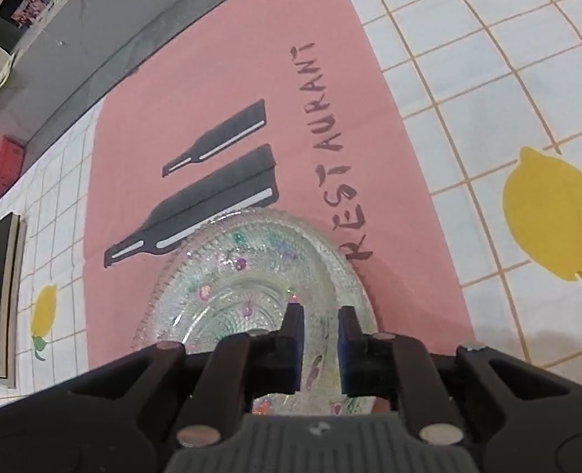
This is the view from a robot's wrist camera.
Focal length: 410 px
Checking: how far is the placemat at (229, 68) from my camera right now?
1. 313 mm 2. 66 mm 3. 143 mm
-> 1. 313 mm
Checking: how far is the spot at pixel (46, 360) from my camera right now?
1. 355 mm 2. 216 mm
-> 1. 355 mm
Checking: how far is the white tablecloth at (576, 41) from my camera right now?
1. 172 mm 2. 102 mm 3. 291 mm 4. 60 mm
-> 1. 172 mm
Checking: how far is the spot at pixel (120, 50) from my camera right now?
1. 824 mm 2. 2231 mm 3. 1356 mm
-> 3. 1356 mm
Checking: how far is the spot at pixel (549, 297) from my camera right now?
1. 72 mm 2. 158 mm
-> 2. 158 mm
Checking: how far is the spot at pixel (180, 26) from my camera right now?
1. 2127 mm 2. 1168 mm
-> 2. 1168 mm
